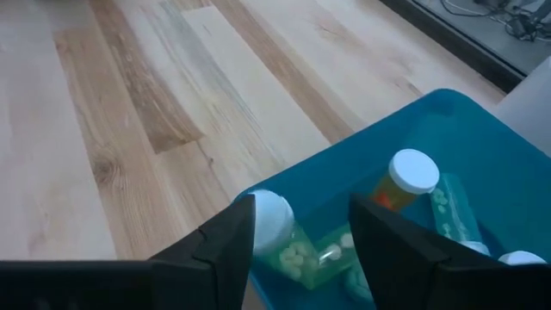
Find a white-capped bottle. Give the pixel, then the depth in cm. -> 273,220, 11.6 cm
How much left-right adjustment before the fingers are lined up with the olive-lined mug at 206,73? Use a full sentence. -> I can't answer that: there isn't an olive-lined mug in the photo.
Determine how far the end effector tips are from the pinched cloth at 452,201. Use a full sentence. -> The camera can't see the pinched cloth from here.
